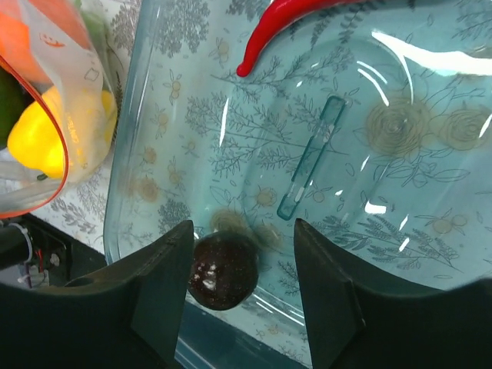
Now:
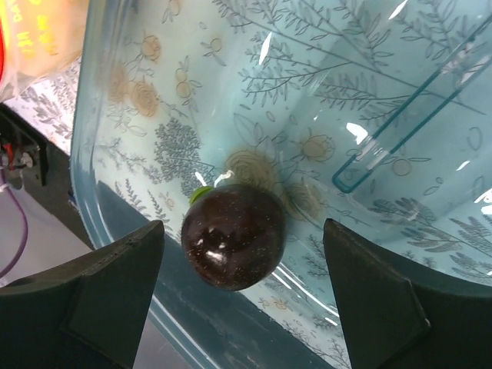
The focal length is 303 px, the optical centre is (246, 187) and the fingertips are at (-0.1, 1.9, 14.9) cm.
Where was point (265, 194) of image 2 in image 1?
[239, 235]
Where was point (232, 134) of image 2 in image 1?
[211, 201]
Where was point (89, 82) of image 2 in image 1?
[115, 184]
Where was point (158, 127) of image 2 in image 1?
[160, 208]
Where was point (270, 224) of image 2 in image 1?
[242, 251]
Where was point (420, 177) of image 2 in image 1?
[331, 200]
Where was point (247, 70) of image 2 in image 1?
[212, 157]
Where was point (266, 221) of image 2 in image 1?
[239, 249]
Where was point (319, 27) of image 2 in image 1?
[248, 125]
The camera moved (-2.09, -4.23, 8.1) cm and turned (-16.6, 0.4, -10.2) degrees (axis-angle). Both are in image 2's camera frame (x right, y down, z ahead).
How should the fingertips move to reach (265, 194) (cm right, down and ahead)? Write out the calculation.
Match in image 1: (239, 235)
Lens distortion: small
Corrected for the turn = (239, 235) rotated by (16.6, -0.4, 10.2) degrees = (236, 145)
Disparity in y = 145 - 194 = -49 px
Pixels from centre = 145 - 187 = -42 px
Depth = (focal length · move down - pixels from centre · move ahead) / disparity = (303 · (-4.23) - (-42) · 8.1) / (-49) = (-1281.69 - (-340.2)) / (-49) = -941.49 / (-49) = 19.2 cm
Right of the camera = (x - centre x) · depth / focal length = (265 - 246) · 19.2 / 303 = 1.2 cm
Down from the camera = (y - centre y) · depth / focal length = (194 - 187) · 19.2 / 303 = 0.4 cm
From the fingertips = (right, down, depth) - fingertips = (1.2, 0.4, 19.2) - (-0.1, 1.9, 14.9) = (1.3, -1.5, 4.3) cm
Between the fingers? no
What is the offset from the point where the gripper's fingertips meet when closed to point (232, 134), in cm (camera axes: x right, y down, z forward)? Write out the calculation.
Match in image 1: (211, 201)
Lens distortion: small
Corrected for the turn = (211, 201) rotated by (16.6, -0.4, 10.2) degrees = (214, 105)
Disparity in y = 105 - 134 = -29 px
Pixels from centre = 105 - 187 = -82 px
Depth = (focal length · move down - pixels from centre · move ahead) / disparity = (303 · (-4.23) - (-82) · 8.1) / (-29) = (-1281.69 - (-664.2)) / (-29) = -617.49 / (-29) = 21.3 cm
Right of the camera = (x - centre x) · depth / focal length = (232 - 246) · 21.3 / 303 = -1.0 cm
Down from the camera = (y - centre y) · depth / focal length = (134 - 187) · 21.3 / 303 = -3.7 cm
From the fingertips = (right, down, depth) - fingertips = (-1.0, -3.7, 21.3) - (-0.1, 1.9, 14.9) = (-0.9, -5.6, 6.4) cm
Between the fingers? no
